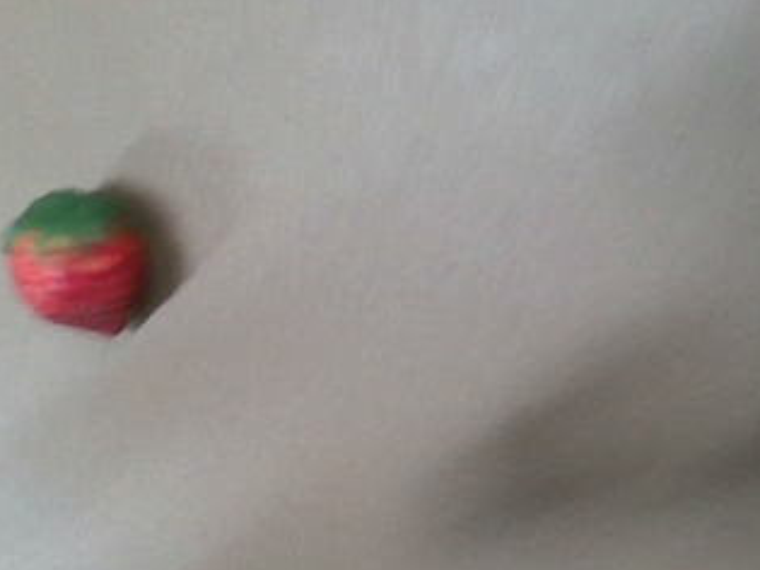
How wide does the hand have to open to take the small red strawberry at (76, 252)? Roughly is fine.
4 centimeters

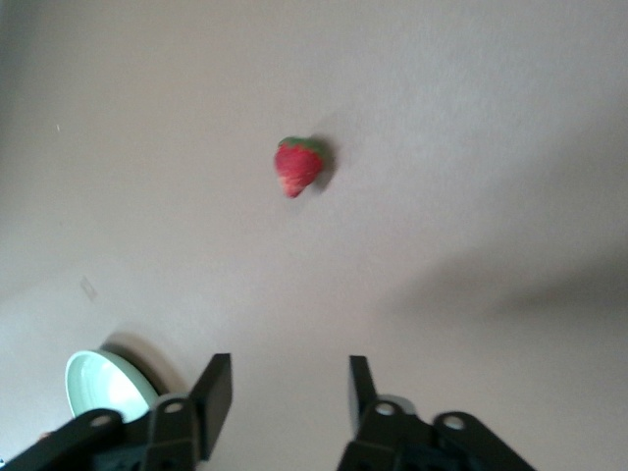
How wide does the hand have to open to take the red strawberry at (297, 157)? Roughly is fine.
3 centimeters

